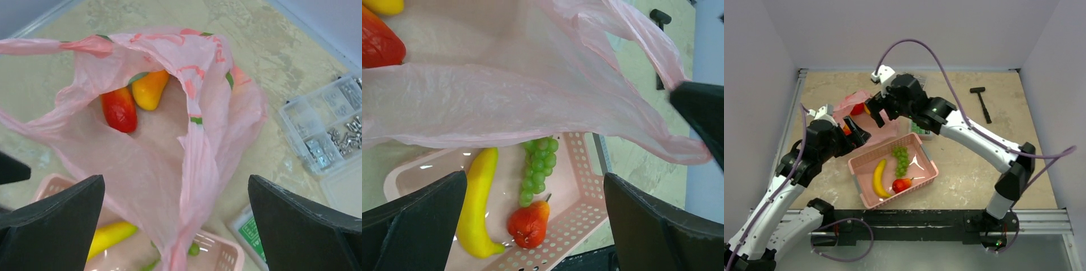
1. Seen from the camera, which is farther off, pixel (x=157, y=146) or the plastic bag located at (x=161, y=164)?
pixel (x=157, y=146)
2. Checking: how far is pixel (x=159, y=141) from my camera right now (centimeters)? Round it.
44 cm
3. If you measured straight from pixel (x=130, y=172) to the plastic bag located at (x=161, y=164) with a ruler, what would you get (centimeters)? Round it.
5 cm
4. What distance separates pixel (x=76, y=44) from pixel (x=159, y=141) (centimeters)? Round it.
21 cm
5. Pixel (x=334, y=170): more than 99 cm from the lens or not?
no
